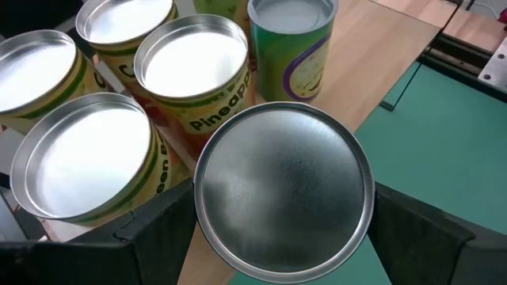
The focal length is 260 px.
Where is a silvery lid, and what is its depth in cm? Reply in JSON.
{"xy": [283, 177], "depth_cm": 9.9}
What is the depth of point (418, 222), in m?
0.071
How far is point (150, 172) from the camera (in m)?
0.120
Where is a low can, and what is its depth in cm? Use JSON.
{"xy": [291, 23], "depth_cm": 17.1}
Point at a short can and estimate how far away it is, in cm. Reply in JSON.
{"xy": [115, 23], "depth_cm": 16.3}
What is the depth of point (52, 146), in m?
0.123
